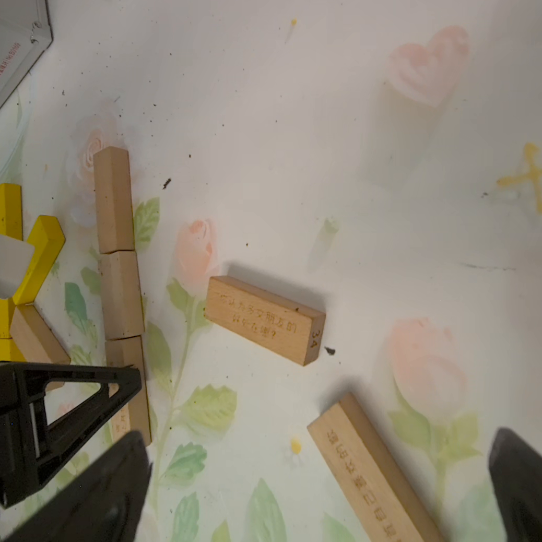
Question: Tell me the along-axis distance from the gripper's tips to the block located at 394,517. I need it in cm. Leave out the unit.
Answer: 2.6

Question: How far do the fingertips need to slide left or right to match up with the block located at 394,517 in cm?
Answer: 3.4 to the right

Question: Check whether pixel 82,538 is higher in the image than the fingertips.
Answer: no

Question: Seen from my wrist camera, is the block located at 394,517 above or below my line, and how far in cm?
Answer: 8.3 down

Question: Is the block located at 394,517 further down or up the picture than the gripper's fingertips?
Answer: down

